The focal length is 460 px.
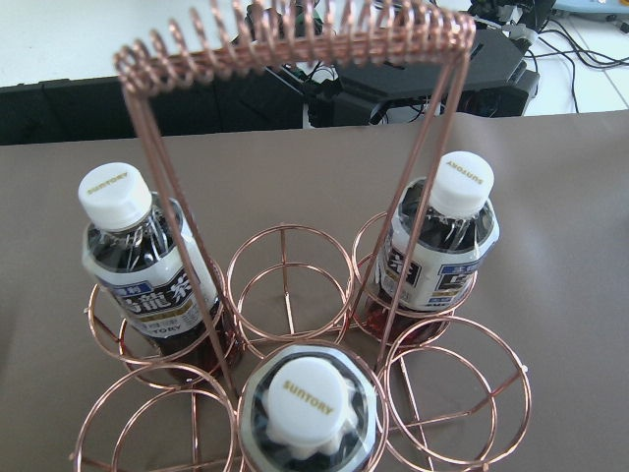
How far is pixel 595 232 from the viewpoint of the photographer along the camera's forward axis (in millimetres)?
469

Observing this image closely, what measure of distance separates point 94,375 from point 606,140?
0.599m

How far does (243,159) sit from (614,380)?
1.359 ft

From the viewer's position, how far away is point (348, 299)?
1.150ft

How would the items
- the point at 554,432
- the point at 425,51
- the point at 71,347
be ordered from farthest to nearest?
1. the point at 71,347
2. the point at 554,432
3. the point at 425,51

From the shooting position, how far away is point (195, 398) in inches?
14.61

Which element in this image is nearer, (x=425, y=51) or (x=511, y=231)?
(x=425, y=51)

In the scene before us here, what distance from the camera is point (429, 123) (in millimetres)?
169

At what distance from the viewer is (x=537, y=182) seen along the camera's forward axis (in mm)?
503

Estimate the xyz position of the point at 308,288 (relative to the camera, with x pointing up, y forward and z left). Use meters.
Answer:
(-0.047, 0.429, 0.006)

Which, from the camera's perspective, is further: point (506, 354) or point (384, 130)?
point (384, 130)

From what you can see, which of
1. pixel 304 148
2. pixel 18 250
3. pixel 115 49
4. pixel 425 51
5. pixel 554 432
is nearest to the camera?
pixel 425 51

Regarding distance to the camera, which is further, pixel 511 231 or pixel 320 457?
pixel 511 231

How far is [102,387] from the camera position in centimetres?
37.7

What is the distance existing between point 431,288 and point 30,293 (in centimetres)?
36.2

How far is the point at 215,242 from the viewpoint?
1.489ft

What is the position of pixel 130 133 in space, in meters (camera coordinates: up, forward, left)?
(0.130, 0.563, 0.227)

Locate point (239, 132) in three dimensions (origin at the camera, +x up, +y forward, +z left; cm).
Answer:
(13.8, 59.2, 9.8)

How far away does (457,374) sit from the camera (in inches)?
15.27

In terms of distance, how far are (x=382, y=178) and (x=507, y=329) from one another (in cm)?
20.0

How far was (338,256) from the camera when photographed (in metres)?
0.448

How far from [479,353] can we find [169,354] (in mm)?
258

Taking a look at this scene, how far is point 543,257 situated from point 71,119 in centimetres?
54.4
